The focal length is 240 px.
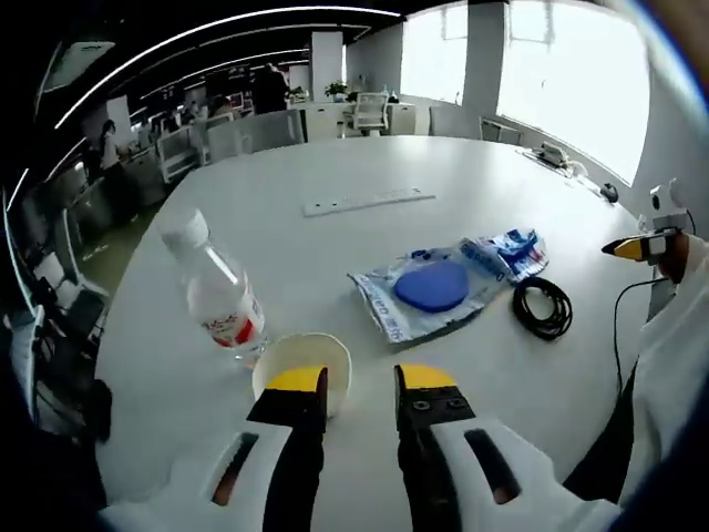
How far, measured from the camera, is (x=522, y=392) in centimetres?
18.6

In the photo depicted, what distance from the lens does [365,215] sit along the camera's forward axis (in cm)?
43.6

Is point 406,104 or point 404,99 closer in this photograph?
point 406,104

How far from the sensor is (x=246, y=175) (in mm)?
623

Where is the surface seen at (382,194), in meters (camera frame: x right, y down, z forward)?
(0.047, -0.153, 0.503)

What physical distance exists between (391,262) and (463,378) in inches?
7.57

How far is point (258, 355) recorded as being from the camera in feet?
0.657

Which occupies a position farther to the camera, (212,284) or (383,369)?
(383,369)

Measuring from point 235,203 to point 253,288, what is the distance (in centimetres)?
29.9

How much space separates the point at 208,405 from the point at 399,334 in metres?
0.229

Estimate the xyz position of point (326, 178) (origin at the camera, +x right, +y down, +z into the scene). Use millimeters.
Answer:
(-90, -217, 570)

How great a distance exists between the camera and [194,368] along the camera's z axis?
0.208m

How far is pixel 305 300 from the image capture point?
0.949 ft

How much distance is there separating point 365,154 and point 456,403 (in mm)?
773

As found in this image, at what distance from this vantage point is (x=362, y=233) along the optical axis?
39.5 centimetres

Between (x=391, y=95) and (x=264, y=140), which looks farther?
(x=391, y=95)

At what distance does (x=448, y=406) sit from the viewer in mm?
72
